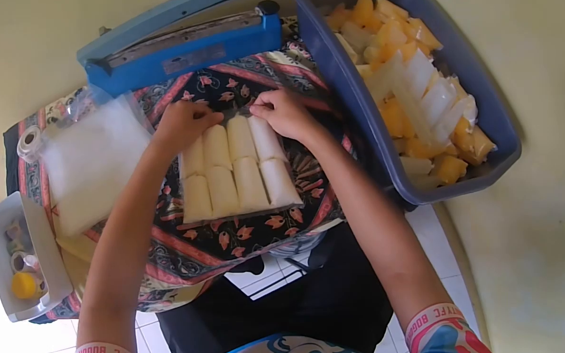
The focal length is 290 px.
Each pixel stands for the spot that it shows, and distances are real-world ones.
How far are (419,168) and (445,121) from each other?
0.353 ft

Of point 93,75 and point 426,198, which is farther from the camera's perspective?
point 93,75

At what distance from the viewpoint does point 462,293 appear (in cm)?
81.1

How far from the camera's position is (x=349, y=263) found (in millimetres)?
687

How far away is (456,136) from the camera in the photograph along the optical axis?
0.530 meters

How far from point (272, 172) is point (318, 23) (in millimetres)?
262

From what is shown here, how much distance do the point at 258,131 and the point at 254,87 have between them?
4.71 inches

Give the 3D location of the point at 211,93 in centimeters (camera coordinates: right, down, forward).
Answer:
(-13.1, -15.8, 52.8)

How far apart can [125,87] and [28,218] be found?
1.009 ft

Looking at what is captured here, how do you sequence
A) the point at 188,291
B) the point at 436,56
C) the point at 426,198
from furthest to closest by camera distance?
the point at 436,56, the point at 188,291, the point at 426,198

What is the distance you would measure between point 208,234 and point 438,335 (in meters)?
0.361

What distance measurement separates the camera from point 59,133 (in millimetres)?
441

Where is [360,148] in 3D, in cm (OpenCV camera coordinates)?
(14.5, -5.1, 53.0)

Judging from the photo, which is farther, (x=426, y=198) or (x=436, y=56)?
(x=436, y=56)

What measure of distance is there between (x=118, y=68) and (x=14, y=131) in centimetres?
32.8

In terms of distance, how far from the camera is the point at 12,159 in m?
0.426

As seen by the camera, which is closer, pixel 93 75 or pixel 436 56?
pixel 93 75

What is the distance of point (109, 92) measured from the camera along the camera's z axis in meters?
0.476

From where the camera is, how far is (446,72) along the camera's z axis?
0.568 meters

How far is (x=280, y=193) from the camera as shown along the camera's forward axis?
45.5 centimetres

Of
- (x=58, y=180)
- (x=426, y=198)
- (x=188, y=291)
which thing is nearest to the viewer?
(x=426, y=198)

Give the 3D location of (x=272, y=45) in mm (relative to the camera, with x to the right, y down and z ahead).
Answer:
(-13, -273, 569)

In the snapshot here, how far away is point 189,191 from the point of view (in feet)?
1.452
